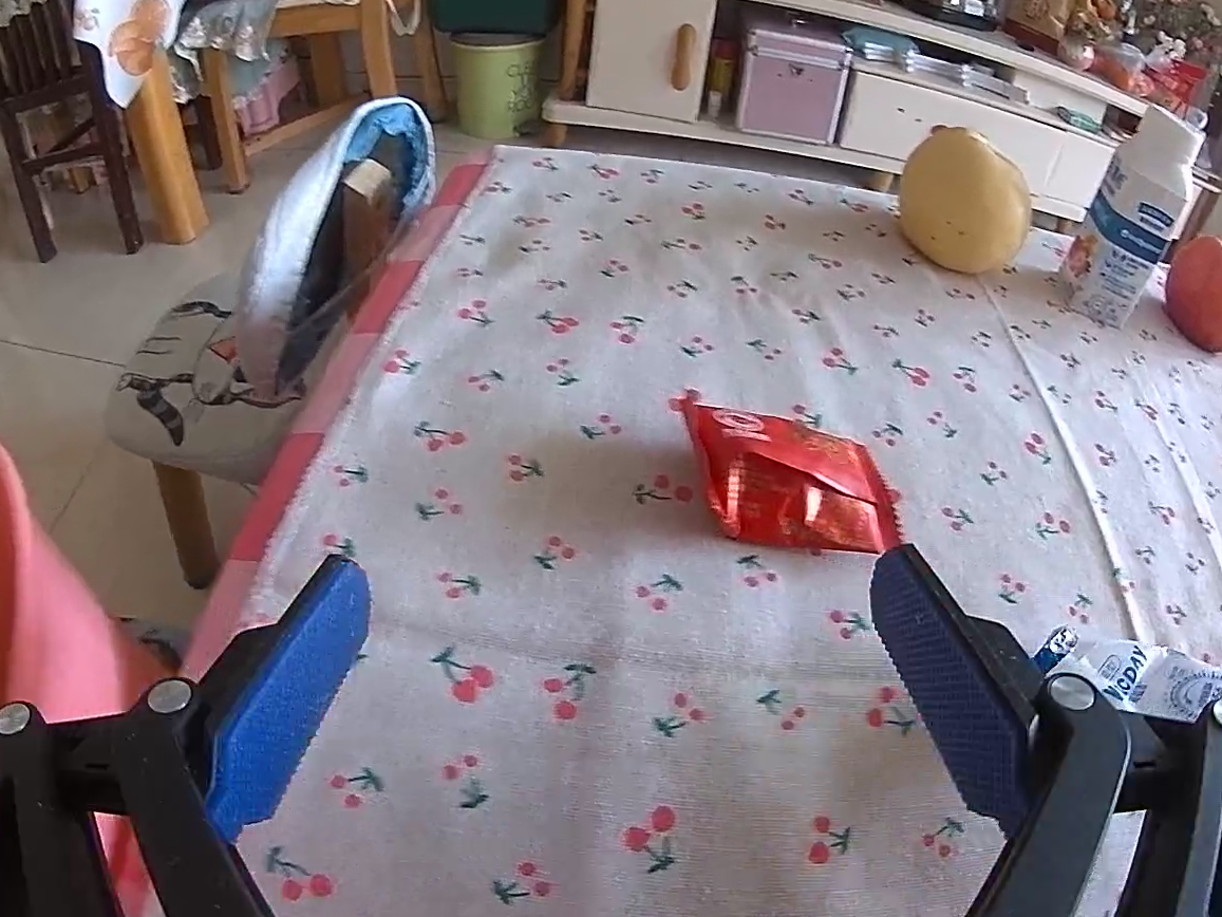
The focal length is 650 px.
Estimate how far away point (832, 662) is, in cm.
16.8
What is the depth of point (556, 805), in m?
0.135
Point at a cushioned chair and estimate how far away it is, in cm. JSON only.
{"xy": [290, 323], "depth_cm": 33.2}
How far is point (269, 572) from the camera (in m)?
0.172
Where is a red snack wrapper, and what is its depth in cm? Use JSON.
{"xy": [782, 476], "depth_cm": 19.3}
